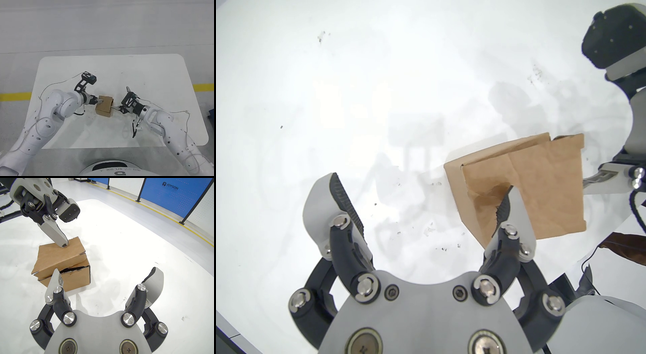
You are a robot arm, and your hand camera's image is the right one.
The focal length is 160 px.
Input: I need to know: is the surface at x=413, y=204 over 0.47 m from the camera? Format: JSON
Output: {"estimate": false}
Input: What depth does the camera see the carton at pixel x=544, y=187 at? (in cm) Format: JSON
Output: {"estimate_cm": 11.7}
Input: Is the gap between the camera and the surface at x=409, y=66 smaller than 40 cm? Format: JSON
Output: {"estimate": true}
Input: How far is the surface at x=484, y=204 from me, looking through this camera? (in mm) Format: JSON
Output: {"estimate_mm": 123}
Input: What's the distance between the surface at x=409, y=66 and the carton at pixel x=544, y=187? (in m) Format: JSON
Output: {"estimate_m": 0.188}
